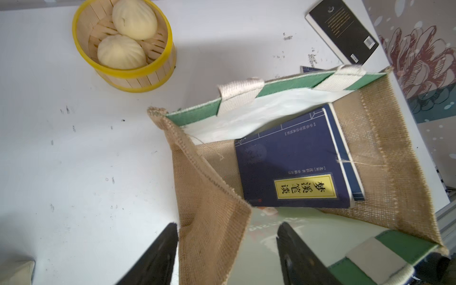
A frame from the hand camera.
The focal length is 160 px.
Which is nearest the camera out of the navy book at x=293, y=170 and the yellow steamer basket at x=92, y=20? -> The navy book
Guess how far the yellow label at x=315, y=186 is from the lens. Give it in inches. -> 8.5 inches
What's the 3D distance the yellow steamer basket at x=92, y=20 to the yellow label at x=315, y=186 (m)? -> 0.476 meters
